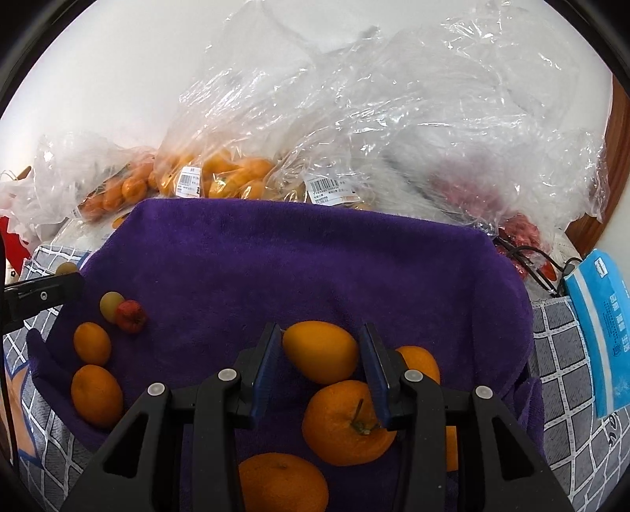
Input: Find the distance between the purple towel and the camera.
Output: 0.173m.
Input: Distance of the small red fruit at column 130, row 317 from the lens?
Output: 0.127m.
